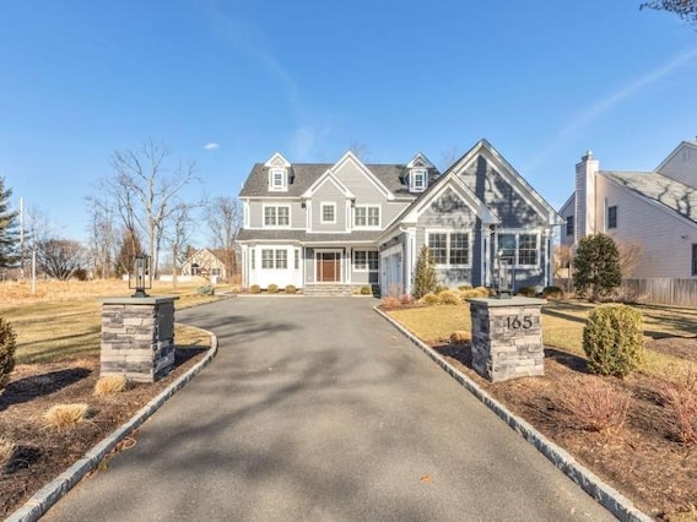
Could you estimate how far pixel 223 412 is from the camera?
18.1 ft

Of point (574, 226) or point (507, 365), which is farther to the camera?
point (574, 226)

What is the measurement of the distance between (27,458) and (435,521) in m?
3.61

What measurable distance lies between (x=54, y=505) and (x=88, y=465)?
548mm

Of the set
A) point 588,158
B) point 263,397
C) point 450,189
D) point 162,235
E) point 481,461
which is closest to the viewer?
point 481,461

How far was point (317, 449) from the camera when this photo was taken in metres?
4.38

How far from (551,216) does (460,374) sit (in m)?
17.5

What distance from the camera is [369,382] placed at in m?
6.88

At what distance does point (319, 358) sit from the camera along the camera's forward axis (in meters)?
8.62

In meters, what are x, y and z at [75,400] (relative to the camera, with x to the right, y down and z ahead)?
(-3.60, 1.83, 5.45)

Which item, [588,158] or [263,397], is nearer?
[263,397]

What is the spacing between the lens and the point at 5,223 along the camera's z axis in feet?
141

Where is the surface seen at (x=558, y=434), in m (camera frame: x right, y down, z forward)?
(2.21, 1.83, 4.47)

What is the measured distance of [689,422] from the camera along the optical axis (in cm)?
406

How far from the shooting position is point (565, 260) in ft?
93.8

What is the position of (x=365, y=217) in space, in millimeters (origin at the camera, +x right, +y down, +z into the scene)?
(1132, -3018, 29124)

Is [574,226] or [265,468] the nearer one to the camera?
[265,468]

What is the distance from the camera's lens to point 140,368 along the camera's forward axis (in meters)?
6.38

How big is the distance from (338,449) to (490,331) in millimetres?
3154

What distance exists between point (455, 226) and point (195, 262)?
211ft

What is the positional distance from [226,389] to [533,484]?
4549 millimetres

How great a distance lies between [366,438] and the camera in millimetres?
4681

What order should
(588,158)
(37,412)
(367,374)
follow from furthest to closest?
(588,158)
(367,374)
(37,412)
